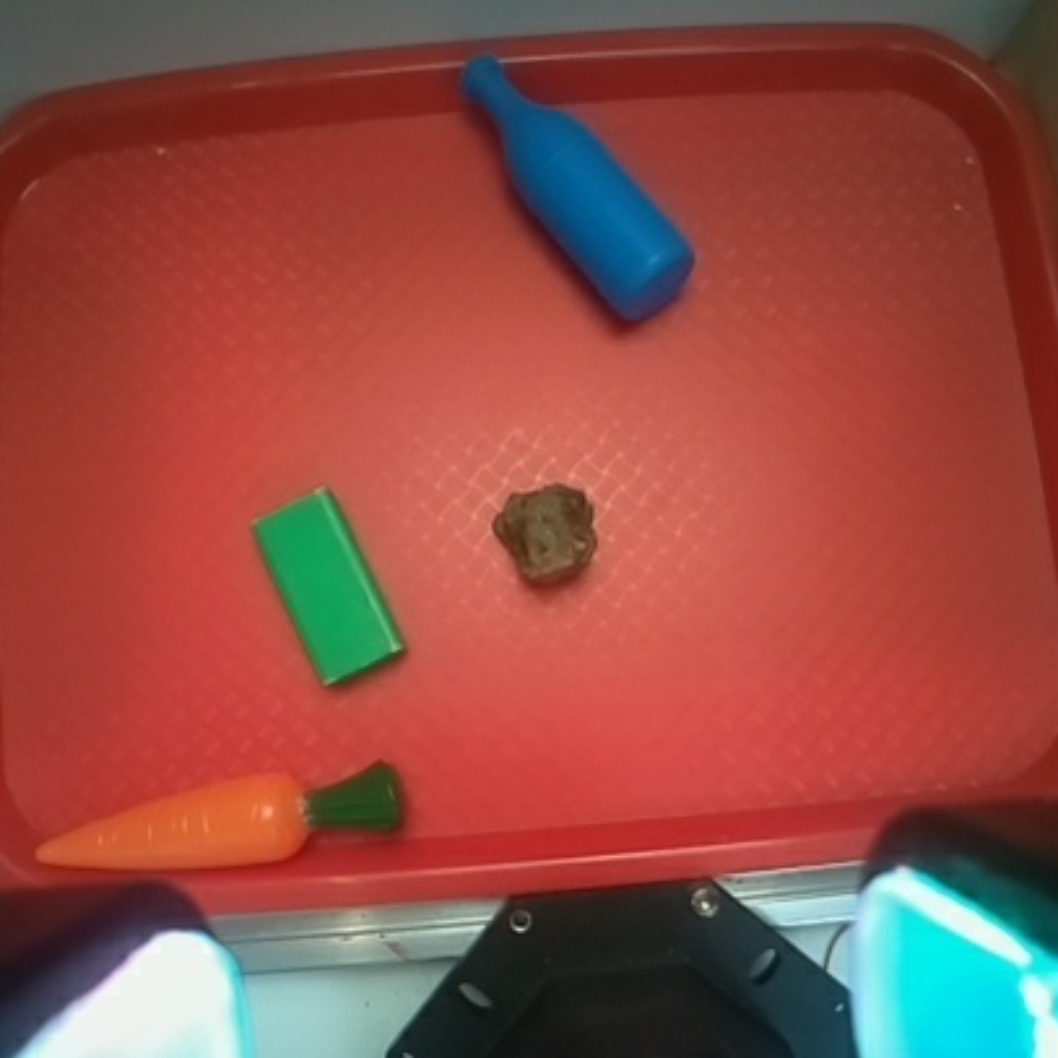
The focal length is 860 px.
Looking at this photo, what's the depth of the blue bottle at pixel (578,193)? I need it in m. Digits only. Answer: 0.303
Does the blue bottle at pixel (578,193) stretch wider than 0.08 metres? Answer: Nope
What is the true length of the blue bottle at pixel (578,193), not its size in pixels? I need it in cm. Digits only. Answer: 11.8
